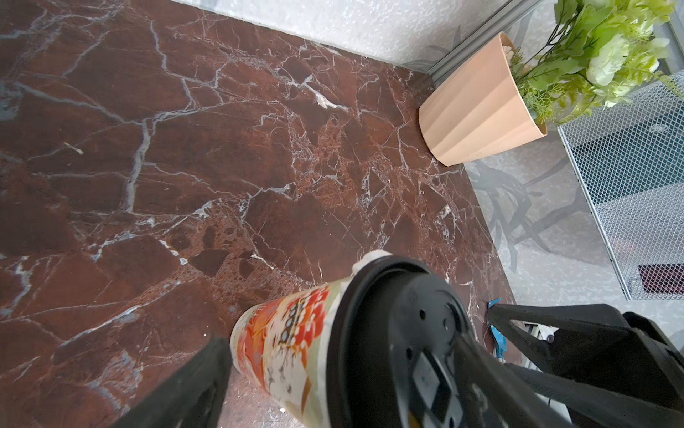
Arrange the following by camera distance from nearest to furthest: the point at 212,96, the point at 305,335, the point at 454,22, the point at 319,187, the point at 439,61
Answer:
the point at 305,335, the point at 212,96, the point at 319,187, the point at 454,22, the point at 439,61

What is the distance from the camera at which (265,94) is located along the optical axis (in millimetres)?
309

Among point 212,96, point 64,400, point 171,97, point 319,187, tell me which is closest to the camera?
point 64,400

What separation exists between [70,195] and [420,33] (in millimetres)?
641

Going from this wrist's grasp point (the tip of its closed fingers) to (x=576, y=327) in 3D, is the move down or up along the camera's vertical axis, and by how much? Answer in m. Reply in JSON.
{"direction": "down", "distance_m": 0.022}

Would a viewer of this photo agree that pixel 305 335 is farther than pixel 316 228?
No

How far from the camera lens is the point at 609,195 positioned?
1.476 ft

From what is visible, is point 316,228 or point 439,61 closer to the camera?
point 316,228

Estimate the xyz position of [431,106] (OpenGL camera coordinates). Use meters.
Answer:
(0.196, 0.215, -0.518)

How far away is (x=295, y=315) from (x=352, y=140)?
1.023 ft

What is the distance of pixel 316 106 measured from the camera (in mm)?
360

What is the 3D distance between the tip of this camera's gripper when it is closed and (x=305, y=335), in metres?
0.023

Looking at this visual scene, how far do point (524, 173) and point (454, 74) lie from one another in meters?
0.329

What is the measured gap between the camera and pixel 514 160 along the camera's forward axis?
24.88 inches

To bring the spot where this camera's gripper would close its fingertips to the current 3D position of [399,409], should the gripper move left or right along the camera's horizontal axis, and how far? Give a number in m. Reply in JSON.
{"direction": "right", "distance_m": 0.019}

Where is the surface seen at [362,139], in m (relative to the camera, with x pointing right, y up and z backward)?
(0.038, 0.117, -0.408)

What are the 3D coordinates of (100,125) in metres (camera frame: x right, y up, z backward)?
(-0.199, 0.068, -0.199)

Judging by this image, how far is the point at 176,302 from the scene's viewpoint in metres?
0.200

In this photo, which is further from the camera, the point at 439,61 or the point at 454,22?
the point at 439,61

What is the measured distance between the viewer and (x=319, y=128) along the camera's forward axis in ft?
1.157

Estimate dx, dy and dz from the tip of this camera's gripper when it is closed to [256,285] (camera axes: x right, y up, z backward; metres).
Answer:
(-0.085, -0.018, -0.148)

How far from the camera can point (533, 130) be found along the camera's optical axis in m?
0.421

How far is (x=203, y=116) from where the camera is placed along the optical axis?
0.253 m

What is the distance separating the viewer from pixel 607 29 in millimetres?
320

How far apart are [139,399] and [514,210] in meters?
0.797

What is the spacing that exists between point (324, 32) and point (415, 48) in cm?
27.6

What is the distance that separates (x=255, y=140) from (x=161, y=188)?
0.109 meters
